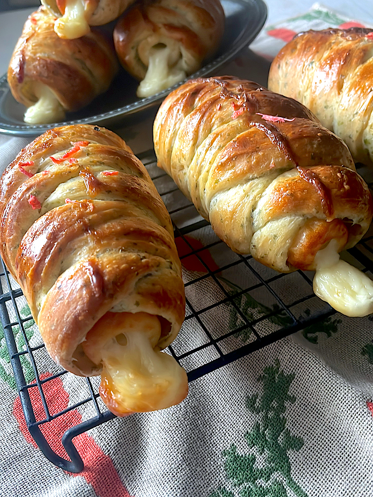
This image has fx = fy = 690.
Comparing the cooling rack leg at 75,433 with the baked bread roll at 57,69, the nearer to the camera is the cooling rack leg.
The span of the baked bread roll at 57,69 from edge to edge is 68 mm.
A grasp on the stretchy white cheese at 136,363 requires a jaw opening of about 26 mm.
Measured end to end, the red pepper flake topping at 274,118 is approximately 17 mm.
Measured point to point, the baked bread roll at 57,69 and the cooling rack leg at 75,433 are 237 mm apart.
